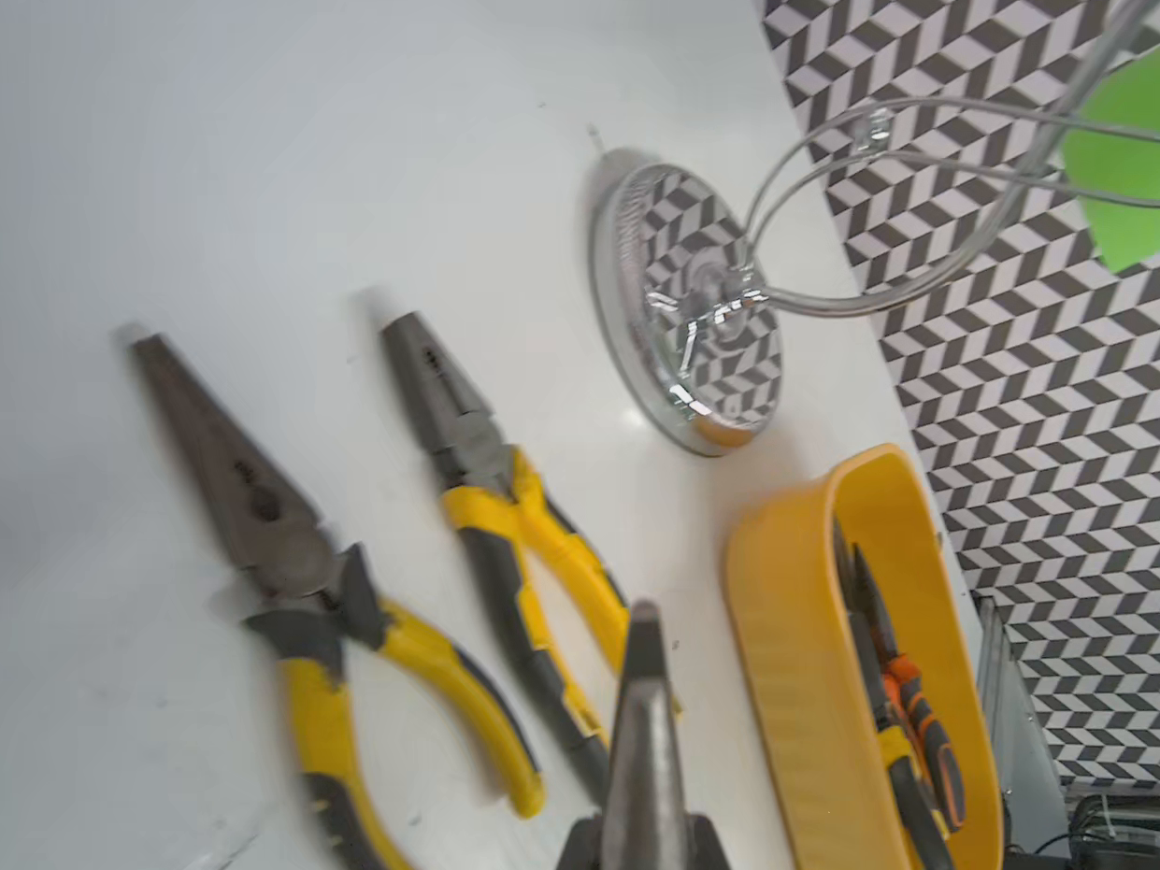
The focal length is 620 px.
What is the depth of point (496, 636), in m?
0.223
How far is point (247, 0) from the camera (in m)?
0.203
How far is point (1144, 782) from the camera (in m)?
0.757
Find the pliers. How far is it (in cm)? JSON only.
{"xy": [503, 514], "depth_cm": 21.4}
